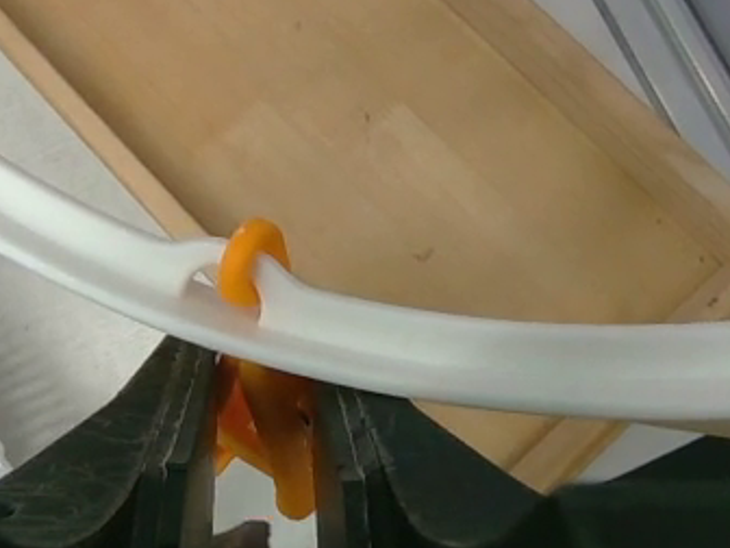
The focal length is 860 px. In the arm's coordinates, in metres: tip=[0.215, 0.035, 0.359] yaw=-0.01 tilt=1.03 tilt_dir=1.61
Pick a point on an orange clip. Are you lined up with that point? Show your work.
Orange clip: at (266, 405)
Where the gripper would land, going straight down: (252, 341)
Gap right in the picture ~ 0.004 m
Gap up in the picture ~ -0.010 m
Picture right, in the arm's axes = (cos(yaw), sin(yaw)) = (cos(-0.01), sin(-0.01)) = (1.000, -0.010)
Picture up, in the arm's axes = (-sin(yaw), cos(yaw)) = (0.010, 1.000)
Move = gap right * picture right + gap up * picture up = 0.004 * (1.000, -0.010) + (-0.010) * (0.010, 1.000) = (0.004, -0.010) m
Goal = tip + move = (0.215, 0.035) + (0.004, -0.010) = (0.219, 0.025) m
Distance to move = sqrt(0.004**2 + (-0.010)**2) = 0.011 m
Lined up (within 0.02 m)? 0.011 < 0.02, so yes
